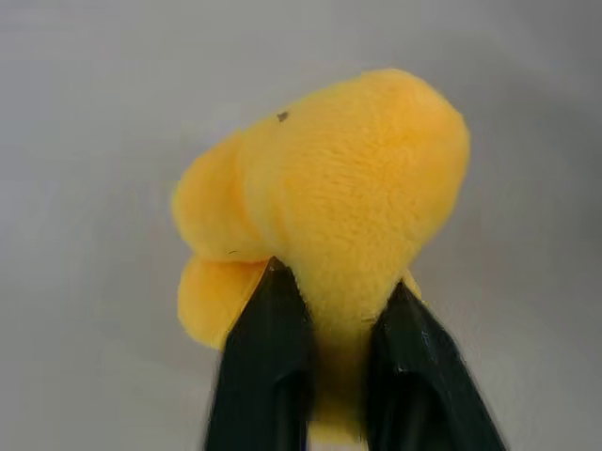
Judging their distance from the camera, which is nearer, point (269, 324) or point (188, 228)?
point (269, 324)

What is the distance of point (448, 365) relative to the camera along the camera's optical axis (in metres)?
0.062

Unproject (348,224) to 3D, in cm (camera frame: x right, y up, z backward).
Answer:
(0.9, 0.0, -6.6)

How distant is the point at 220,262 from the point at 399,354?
70mm

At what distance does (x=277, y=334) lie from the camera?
0.200 ft

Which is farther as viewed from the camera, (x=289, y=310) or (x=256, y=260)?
(x=256, y=260)

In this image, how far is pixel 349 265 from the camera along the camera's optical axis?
2.60 inches

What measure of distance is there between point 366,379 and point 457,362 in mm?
17

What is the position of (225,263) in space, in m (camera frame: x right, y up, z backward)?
(-0.023, -0.012, -0.116)

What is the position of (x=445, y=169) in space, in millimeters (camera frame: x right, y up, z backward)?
(29, 12, -75)

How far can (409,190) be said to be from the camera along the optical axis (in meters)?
0.070

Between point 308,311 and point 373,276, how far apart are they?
0.044 feet

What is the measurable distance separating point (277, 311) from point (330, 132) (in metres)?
0.035

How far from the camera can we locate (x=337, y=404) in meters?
0.071

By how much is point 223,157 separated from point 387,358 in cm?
7.5

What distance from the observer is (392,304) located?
6.6 cm

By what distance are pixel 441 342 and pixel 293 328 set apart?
26mm

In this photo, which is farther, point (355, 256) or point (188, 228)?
point (188, 228)

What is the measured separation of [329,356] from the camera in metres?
0.068

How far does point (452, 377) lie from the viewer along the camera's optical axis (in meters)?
0.061

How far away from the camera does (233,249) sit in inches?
4.21
